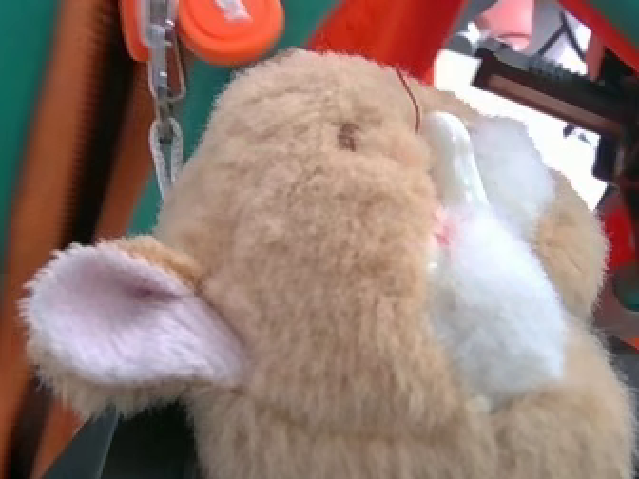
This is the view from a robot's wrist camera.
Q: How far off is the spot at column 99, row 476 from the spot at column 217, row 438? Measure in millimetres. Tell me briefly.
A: Looks like 10 mm.
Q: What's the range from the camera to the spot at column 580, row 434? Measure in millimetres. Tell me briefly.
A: Maybe 61 mm.
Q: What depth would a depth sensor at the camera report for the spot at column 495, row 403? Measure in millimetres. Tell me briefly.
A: About 62 mm.
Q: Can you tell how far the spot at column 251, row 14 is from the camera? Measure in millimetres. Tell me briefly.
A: 99 mm, roughly.
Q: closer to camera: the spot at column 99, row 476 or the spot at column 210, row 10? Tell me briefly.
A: That's the spot at column 99, row 476.
